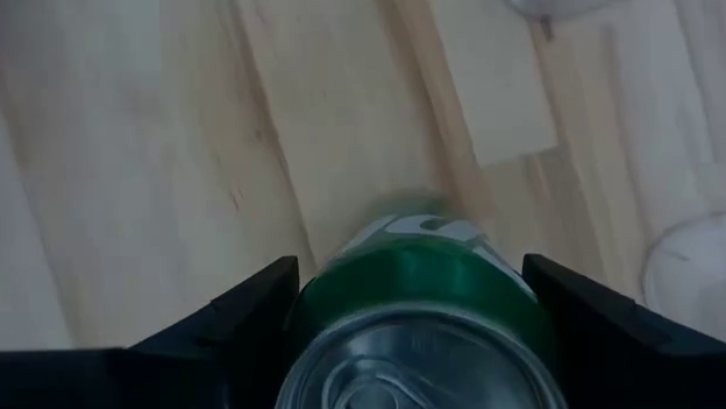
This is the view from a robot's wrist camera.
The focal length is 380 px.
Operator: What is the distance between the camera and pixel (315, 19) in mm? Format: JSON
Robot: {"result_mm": 189}
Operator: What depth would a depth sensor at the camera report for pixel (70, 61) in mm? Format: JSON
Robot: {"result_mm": 197}
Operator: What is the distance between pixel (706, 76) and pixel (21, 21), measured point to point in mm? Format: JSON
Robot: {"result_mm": 345}
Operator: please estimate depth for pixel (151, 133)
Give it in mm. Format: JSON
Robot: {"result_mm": 196}
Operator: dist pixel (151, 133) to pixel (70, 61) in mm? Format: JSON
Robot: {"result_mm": 58}
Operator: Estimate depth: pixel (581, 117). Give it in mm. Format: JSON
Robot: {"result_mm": 181}
